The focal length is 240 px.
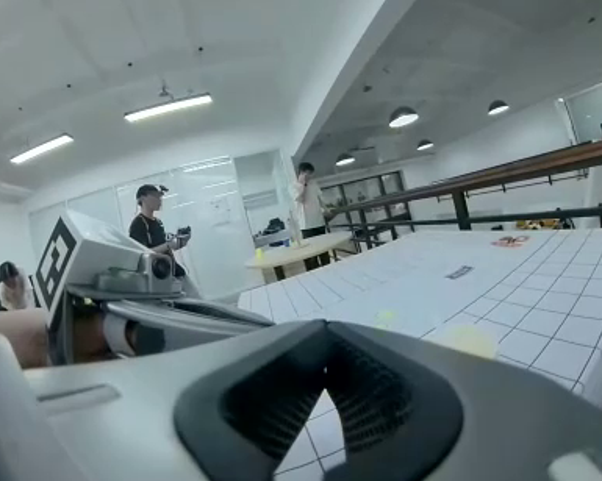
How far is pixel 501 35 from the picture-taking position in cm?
244.7

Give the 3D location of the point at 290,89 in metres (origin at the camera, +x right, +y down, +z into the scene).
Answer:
(-0.214, -2.337, 3.247)

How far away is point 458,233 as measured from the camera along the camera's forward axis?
90.1cm

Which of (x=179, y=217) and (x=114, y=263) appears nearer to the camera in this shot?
(x=114, y=263)

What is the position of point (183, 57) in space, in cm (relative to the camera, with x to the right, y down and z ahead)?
(-177.0, -255.6, 265.1)

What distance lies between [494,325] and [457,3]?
14.149ft

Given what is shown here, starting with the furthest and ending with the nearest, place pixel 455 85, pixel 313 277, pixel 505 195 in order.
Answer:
pixel 505 195 > pixel 455 85 > pixel 313 277

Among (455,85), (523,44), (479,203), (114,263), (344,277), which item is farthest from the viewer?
(479,203)

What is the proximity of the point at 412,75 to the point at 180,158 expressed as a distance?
470.1 cm

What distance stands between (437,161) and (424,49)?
3.454 meters

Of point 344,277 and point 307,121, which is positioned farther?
point 307,121

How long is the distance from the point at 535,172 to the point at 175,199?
447.3 cm

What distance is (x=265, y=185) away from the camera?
14.329 ft

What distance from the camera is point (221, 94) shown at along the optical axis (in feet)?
11.926

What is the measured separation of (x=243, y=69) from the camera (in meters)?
3.213

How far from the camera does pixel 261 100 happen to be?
12.447 ft

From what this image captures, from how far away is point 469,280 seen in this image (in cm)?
50.0

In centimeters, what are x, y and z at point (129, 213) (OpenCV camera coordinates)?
(-302.9, -39.7, 372.6)

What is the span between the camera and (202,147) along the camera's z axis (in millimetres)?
3789

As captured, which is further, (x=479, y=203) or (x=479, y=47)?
(x=479, y=203)

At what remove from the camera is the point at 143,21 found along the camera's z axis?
1.840 metres

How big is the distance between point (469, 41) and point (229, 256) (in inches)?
232.58

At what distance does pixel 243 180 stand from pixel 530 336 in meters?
4.435
